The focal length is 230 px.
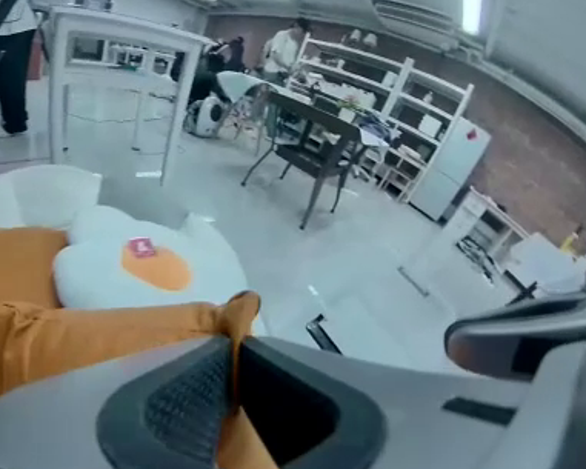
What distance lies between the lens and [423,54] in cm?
337.9

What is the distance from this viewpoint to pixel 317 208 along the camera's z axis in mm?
1859

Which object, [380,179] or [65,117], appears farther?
[380,179]

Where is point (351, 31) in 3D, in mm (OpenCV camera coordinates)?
(1388, -3942, 3792)

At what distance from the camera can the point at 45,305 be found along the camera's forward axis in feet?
0.667

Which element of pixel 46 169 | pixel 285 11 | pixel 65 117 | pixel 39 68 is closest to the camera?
pixel 46 169

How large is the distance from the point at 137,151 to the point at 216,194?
73.7cm

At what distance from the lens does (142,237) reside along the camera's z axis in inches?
14.35

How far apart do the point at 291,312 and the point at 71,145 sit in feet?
5.763

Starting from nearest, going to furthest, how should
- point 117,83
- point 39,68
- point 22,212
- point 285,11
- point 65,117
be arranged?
point 22,212, point 117,83, point 65,117, point 39,68, point 285,11

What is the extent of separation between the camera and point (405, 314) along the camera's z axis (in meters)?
1.048

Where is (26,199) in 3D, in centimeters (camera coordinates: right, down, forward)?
(-68.1, -8.5, 35.4)

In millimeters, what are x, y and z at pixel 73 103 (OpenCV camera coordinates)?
(-2379, -1496, 1626)

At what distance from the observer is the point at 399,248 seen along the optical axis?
1.964 meters

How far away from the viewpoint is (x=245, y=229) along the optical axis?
1199 mm

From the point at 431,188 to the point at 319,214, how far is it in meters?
2.623

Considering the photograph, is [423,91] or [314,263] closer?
[314,263]

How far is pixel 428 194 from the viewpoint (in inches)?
138.29

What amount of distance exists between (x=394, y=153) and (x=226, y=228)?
11.149ft

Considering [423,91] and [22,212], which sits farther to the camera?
[423,91]

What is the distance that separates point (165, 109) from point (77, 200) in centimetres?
291.5

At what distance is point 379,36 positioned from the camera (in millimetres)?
3602

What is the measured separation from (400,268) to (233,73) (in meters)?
2.005
